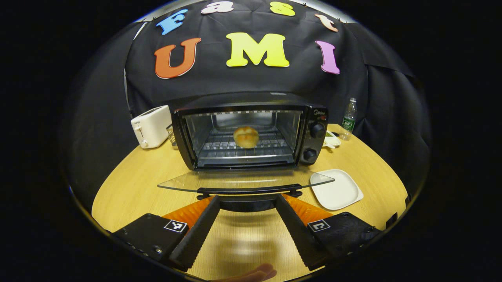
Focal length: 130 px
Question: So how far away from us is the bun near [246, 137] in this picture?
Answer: 31.9 centimeters

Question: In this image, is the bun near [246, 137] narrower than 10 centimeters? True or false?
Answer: true

